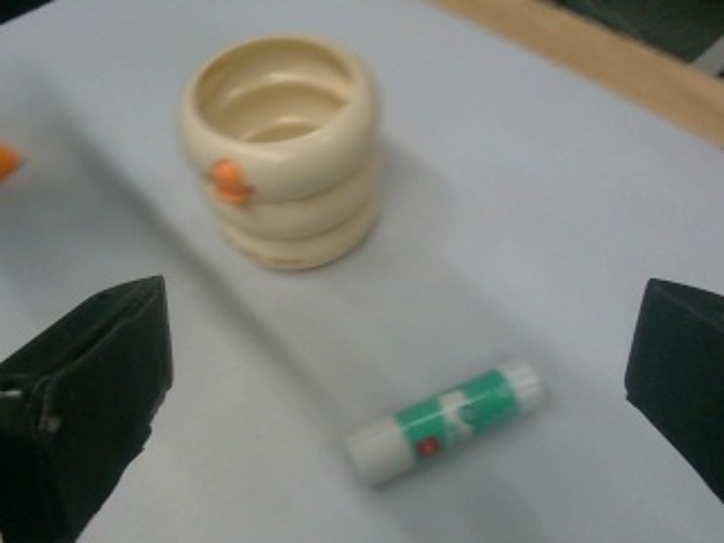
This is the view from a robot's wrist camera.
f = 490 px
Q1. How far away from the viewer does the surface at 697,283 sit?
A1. 287 mm

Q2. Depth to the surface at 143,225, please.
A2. 318 mm

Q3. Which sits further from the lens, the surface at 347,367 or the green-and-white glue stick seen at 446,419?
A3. the surface at 347,367

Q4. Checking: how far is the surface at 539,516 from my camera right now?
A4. 227 mm

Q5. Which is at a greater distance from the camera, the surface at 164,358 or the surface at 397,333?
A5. the surface at 397,333

